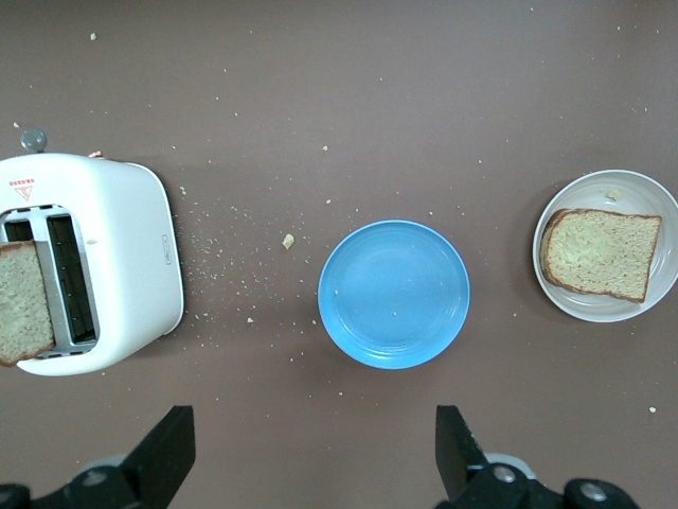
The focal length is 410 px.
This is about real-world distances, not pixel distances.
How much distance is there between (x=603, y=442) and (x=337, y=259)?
1.513 ft

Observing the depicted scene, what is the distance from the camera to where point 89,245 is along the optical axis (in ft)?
1.277

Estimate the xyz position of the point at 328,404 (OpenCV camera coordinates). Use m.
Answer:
(-0.019, 0.205, 0.578)

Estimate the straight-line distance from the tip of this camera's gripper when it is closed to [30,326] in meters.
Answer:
0.356

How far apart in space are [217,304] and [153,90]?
293mm

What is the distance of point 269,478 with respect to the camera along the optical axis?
59.3 centimetres

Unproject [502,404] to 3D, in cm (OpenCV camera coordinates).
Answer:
(22.5, 20.4, 57.4)

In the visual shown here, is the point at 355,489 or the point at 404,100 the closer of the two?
the point at 404,100

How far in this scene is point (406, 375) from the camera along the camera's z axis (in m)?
0.571

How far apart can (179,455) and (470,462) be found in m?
0.094

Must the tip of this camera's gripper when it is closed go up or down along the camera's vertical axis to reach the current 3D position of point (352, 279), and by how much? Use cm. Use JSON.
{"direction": "up", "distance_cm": 3.5}

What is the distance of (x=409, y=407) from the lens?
57.7 centimetres

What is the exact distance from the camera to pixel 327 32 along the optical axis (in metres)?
0.518

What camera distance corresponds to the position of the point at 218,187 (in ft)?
1.782

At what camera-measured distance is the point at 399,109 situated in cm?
52.8

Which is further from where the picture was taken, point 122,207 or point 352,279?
point 352,279

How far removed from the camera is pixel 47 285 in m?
0.401

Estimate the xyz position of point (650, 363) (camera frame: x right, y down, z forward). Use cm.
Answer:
(42.7, 14.4, 56.4)

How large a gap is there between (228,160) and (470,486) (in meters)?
0.510

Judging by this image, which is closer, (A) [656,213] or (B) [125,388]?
(A) [656,213]

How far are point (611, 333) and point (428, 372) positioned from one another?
0.257 metres

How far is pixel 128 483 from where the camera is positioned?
10.6 cm

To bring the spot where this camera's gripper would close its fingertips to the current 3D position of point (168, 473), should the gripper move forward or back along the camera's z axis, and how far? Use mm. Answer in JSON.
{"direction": "back", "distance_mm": 37}

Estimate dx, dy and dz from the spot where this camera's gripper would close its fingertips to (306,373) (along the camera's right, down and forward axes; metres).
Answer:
(-0.040, 0.098, 0.409)

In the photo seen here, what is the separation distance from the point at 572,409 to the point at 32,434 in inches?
30.42
